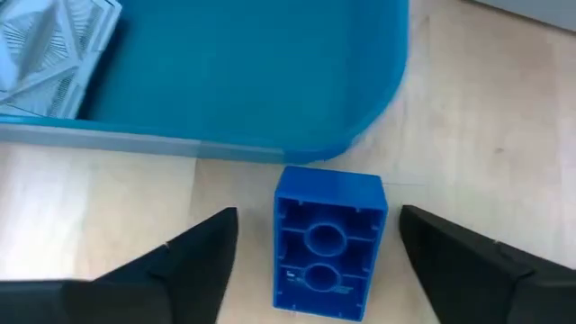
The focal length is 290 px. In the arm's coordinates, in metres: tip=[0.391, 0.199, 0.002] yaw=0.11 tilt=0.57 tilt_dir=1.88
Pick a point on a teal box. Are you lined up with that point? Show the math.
Teal box: at (226, 72)
Where the gripper would land: (317, 215)
Gap right in the picture ~ -0.038 m
Gap up in the picture ~ 0.062 m
Picture right, in the arm's axes = (cos(yaw), sin(yaw)) = (cos(0.11), sin(0.11)) = (0.994, 0.110)
Picture up, in the arm's axes = (-sin(yaw), cos(yaw)) = (-0.110, 0.994)
Move = gap right * picture right + gap up * picture up = -0.038 * (0.994, 0.110) + 0.062 * (-0.110, 0.994) = (-0.045, 0.057) m
Target = tip + move = (0.391, 0.199) + (-0.045, 0.057) = (0.346, 0.256) m
Distance to move = sqrt((-0.045)**2 + 0.057**2) = 0.073 m
Lined up (within 0.02 m)? 0.073 >= 0.02, so no
